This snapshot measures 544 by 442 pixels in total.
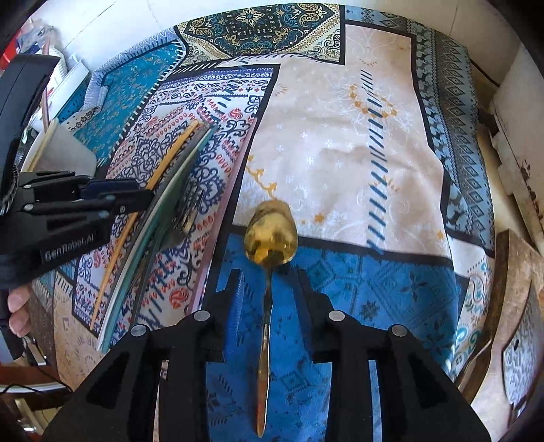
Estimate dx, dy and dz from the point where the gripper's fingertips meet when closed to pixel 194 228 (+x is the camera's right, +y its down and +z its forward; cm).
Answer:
(-5.4, -3.4, 2.0)

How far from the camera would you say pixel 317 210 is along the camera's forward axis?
0.457ft

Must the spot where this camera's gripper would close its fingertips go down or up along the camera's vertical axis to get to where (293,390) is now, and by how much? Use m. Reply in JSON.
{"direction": "down", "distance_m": 0.074}

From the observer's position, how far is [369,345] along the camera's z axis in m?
0.062

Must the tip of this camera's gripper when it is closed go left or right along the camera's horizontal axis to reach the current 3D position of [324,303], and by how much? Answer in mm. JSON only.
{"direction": "right", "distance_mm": 25}

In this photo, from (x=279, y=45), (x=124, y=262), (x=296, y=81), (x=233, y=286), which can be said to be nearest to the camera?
(x=233, y=286)

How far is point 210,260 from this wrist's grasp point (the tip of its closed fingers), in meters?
0.042

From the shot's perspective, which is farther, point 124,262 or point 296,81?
point 296,81

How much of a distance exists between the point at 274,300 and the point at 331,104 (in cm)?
17.2

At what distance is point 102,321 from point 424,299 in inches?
10.50

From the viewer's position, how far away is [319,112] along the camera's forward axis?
16.2 centimetres

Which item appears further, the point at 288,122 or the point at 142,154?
the point at 142,154

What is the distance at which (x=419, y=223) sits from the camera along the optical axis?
121mm

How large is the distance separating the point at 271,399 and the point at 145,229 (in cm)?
16.0

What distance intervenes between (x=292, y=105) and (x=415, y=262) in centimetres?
16.5

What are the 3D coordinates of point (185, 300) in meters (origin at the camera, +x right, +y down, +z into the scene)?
(-0.057, 0.054, 0.135)

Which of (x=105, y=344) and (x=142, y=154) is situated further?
(x=142, y=154)

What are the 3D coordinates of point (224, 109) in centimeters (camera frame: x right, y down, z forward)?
(-4.1, -11.3, 18.3)

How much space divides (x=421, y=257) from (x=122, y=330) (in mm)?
243

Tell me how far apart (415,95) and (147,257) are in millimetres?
319

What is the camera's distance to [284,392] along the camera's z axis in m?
0.107

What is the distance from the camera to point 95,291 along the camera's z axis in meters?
0.149

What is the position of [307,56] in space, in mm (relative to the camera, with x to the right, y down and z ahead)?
(51, -209, 195)

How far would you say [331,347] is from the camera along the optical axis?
0.214 feet

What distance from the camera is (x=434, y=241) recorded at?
0.112 m

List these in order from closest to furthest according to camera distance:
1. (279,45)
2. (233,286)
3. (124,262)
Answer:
(233,286) → (124,262) → (279,45)

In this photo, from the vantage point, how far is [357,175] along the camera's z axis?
14.1 centimetres
